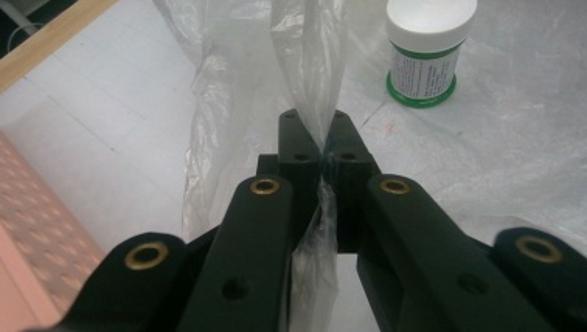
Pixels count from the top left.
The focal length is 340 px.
From the camera, how far is the spot at 270,211? Answer: ~7.0 cm
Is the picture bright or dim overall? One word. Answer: Dim
Along the camera's optical axis, how much farther is the spot at 64,73 than the spot at 561,160? Answer: ~12.2 cm
Of the jar at 429,42 and the spot at 455,132, which is a longer way from the camera? Answer: the spot at 455,132
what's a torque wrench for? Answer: It tightens a bolt or nut to a set torque.
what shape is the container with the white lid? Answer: It's a short cylinder.
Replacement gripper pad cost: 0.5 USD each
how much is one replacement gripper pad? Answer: 0.5 USD
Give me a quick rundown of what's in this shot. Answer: A black gripper with brass-coloured rings at its joints is pinching some clear, crinkled plastic over a pale surface. A small white and green container stands toward the upper right. Along the left there's a wooden edge and part of a pinkish, textured object.
Estimate the camera's range to the spot at 191,208. Answer: ~19.3 cm
